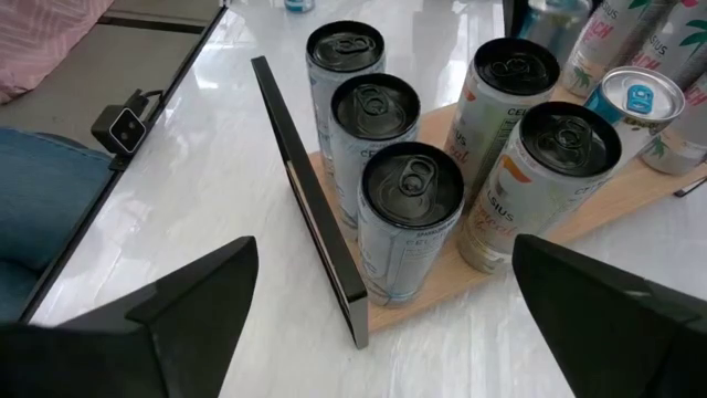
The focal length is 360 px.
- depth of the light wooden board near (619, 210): 35 cm
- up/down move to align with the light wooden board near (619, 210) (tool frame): down: 8 cm
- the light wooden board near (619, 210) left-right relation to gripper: right
